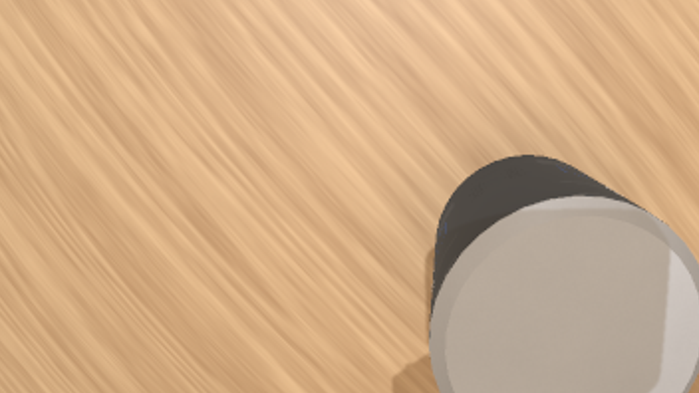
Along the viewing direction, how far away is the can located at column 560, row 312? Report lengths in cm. 14.4 cm from the camera.
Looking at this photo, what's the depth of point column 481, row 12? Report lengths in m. Looks like 0.240 m.
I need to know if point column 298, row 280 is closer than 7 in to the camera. No
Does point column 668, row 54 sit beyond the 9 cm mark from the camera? Yes
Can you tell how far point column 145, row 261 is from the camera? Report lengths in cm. Close to 27.9 cm.
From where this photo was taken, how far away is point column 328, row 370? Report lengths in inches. Estimated at 10.8 in.
